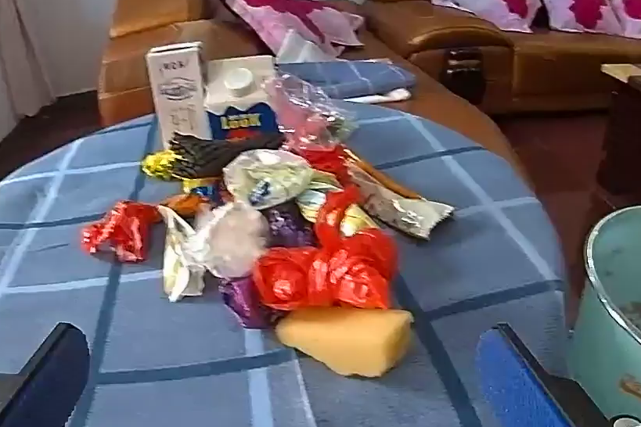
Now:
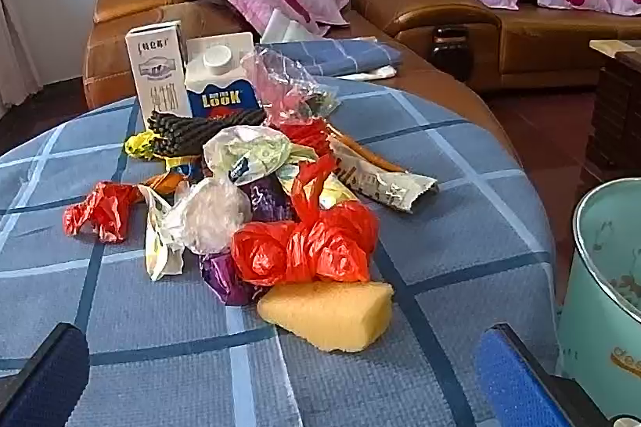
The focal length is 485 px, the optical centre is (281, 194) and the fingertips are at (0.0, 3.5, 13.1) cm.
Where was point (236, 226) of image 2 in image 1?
[258, 251]
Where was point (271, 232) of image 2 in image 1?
[293, 258]
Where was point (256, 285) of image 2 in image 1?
[276, 308]
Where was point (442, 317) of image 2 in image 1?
[458, 343]
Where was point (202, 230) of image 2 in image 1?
[224, 254]
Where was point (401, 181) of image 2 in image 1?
[418, 208]
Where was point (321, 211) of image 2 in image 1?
[342, 238]
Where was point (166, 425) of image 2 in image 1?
out of view
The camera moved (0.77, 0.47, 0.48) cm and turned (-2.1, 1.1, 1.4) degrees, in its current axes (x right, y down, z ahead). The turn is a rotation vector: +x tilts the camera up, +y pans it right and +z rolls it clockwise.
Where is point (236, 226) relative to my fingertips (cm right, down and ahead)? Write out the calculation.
Same point in image 1: (258, 251)
Lens distortion: small
Corrected for the turn = (258, 251) rotated by (2.1, -1.1, -1.4) degrees = (250, 234)
Parallax in x = 250 - 236 = 14 px
Pixels from centre = 250 - 281 = -31 px
Depth = (focal length * move right - pixels from centre * move ahead) / parallax = (485 * 0.77 - (-31) * 0.48) / 14 = (373.45 - (-14.88)) / 14 = 388.33 / 14 = 27.7 cm
Right of the camera = (x - centre x) * depth / focal length = (236 - 281) * 27.7 / 485 = -2.6 cm
Down from the camera = (y - centre y) * depth / focal length = (226 - 194) * 27.7 / 485 = 1.8 cm
Offset = (right, down, depth) - fingertips = (-2.6, 1.8, 27.7) - (0.0, 3.5, 13.1) = (-2.6, -1.7, 14.6) cm
Would the fingertips close on that exact spot? no
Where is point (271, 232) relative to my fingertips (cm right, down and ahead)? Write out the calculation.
Same point in image 1: (293, 258)
Lens distortion: small
Corrected for the turn = (293, 258) rotated by (2.1, -1.1, -1.4) degrees = (285, 240)
Parallax in x = 285 - 271 = 14 px
Pixels from centre = 285 - 281 = 4 px
Depth = (focal length * move right - pixels from centre * move ahead) / parallax = (485 * 0.77 - 4 * 0.48) / 14 = (373.45 - 1.92) / 14 = 371.53 / 14 = 26.5 cm
Right of the camera = (x - centre x) * depth / focal length = (271 - 281) * 26.5 / 485 = -0.5 cm
Down from the camera = (y - centre y) * depth / focal length = (232 - 194) * 26.5 / 485 = 2.1 cm
Offset = (right, down, depth) - fingertips = (-0.5, 2.1, 26.5) - (0.0, 3.5, 13.1) = (-0.5, -1.4, 13.4) cm
Would the fingertips close on that exact spot? no
